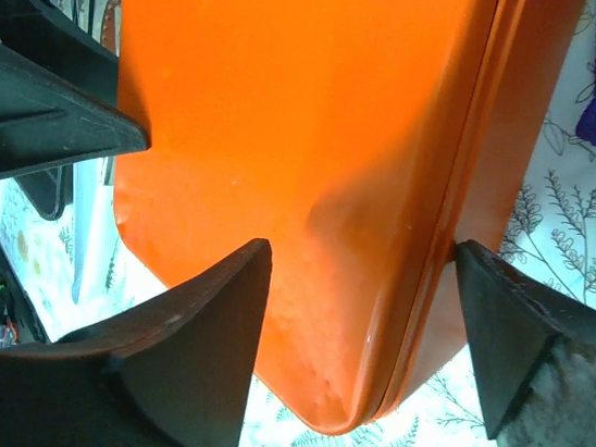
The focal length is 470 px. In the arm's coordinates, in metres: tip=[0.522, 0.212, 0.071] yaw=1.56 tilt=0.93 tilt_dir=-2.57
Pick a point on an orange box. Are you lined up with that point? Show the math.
Orange box: pixel (303, 88)
Where the gripper would land if lowered straight down: (363, 249)
Error right in the picture ~ -0.019 m
Error up in the picture ~ 0.050 m
Picture right, in the arm's axes = (cos(yaw), sin(yaw)) = (cos(1.56), sin(1.56)) = (0.011, 1.000)
Picture up, in the arm's axes = (-sin(yaw), cos(yaw)) = (-1.000, 0.011)
Move = error right * picture right + error up * picture up = -0.019 * (0.011, 1.000) + 0.050 * (-1.000, 0.011) = (-0.050, -0.018) m
New position = tip + move = (0.522, 0.212) + (-0.050, -0.018) = (0.472, 0.194) m
Length of the move = sqrt((-0.050)**2 + (-0.018)**2) = 0.053 m
Lined up (within 0.02 m)? 0.053 >= 0.02, so no
